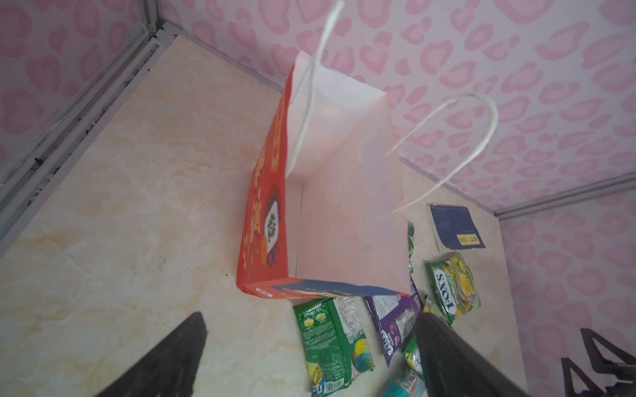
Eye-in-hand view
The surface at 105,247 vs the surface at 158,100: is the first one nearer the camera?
yes
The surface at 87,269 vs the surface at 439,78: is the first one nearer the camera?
yes
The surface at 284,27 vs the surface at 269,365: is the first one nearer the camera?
no
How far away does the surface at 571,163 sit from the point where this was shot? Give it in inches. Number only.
23.8
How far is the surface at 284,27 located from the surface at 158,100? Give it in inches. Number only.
11.4
